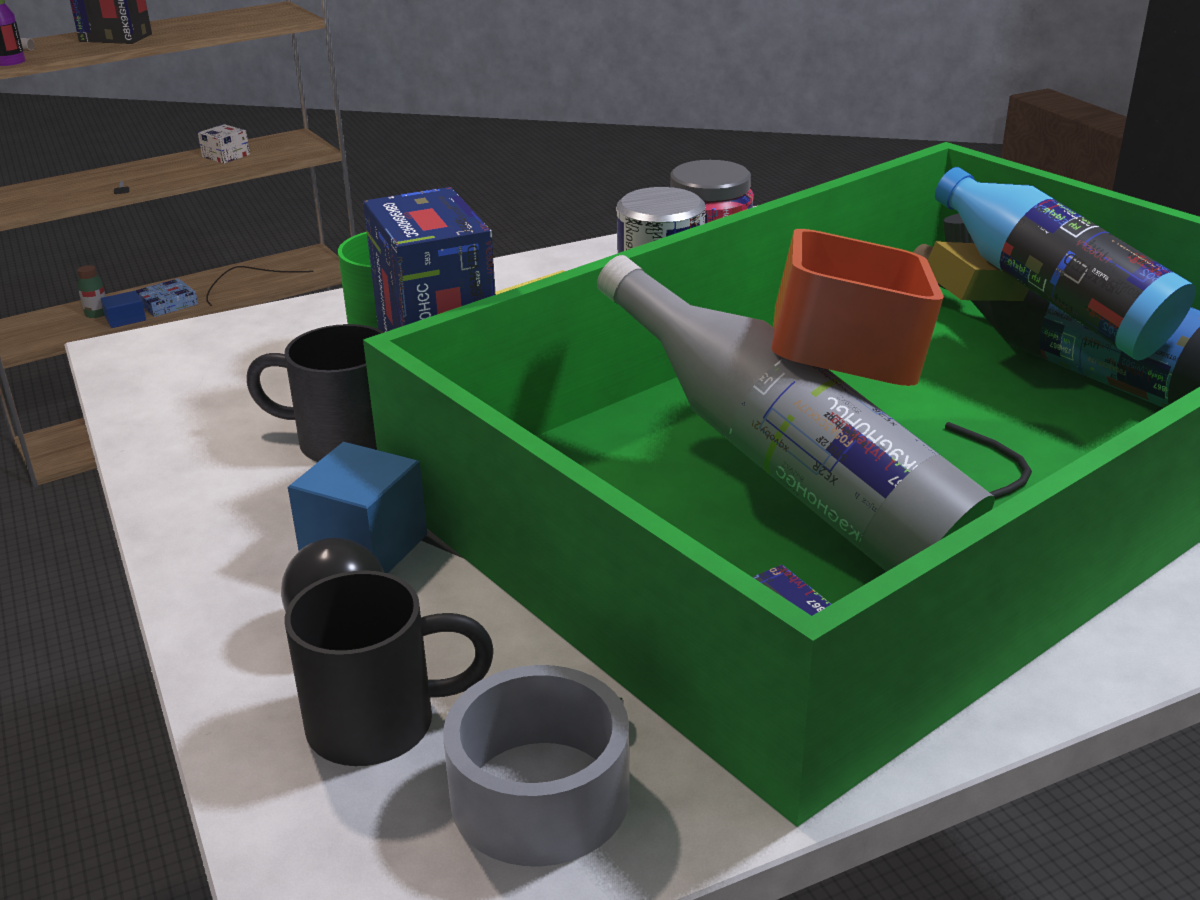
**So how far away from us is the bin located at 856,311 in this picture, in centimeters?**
79.2 cm

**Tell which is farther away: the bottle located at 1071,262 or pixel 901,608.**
The bottle located at 1071,262

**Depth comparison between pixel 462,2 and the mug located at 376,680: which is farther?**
Pixel 462,2

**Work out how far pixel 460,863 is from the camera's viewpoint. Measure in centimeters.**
63.7 cm

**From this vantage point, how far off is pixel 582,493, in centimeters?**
70.4 cm

